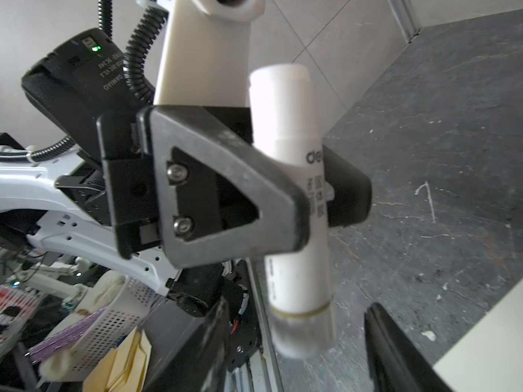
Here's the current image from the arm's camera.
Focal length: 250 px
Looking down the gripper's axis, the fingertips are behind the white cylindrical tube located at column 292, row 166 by 0.9 centimeters.
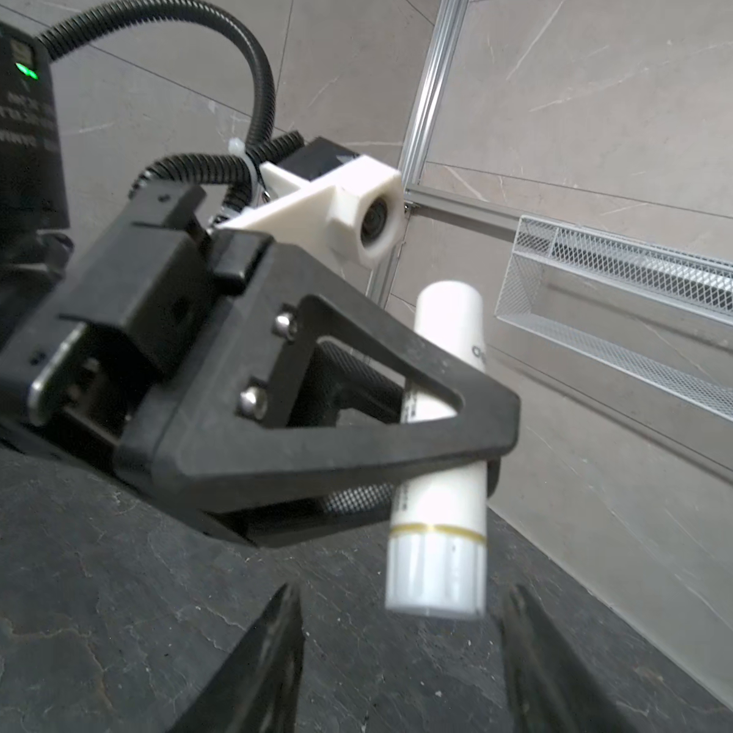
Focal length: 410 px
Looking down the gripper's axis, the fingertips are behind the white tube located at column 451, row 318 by 6.1 centimeters.
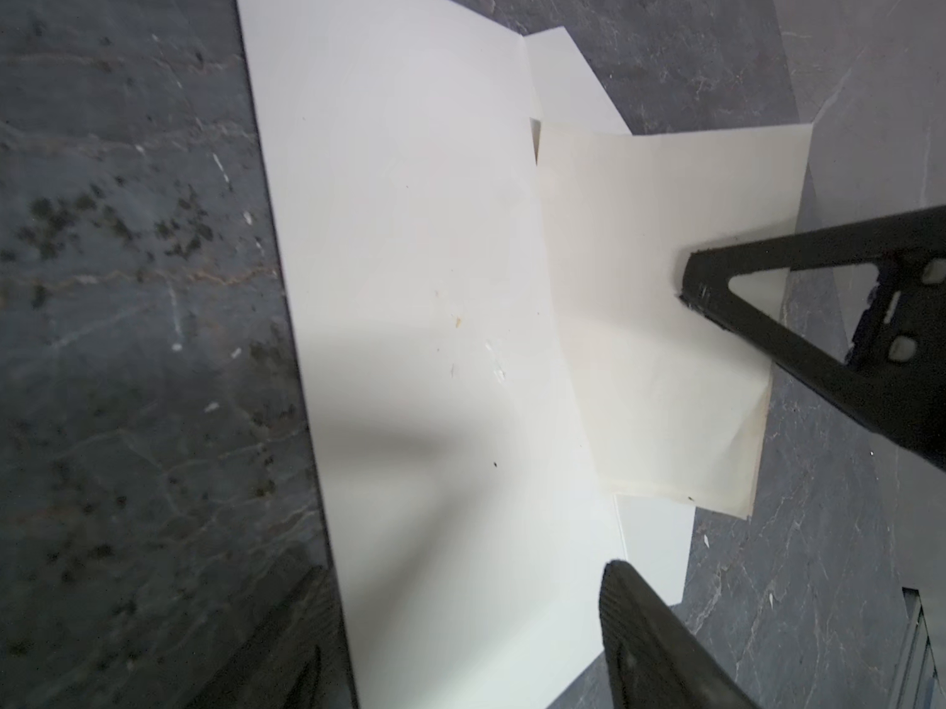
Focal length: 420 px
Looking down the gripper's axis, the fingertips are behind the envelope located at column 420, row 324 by 5.2 centimeters.
